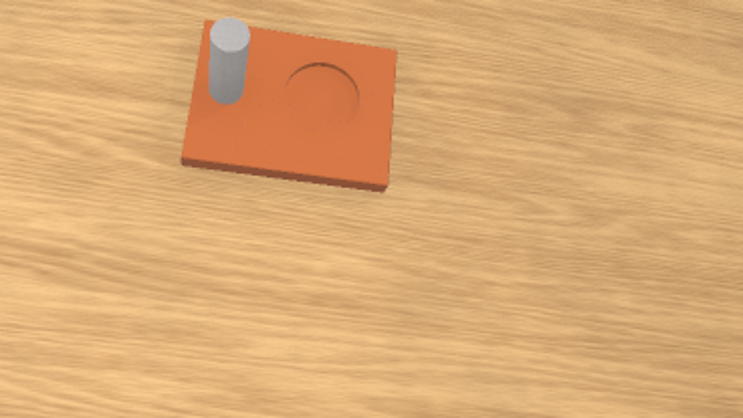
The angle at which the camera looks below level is 69°.
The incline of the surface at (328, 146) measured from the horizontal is 0°.
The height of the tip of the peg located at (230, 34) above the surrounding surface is 0.05 metres.
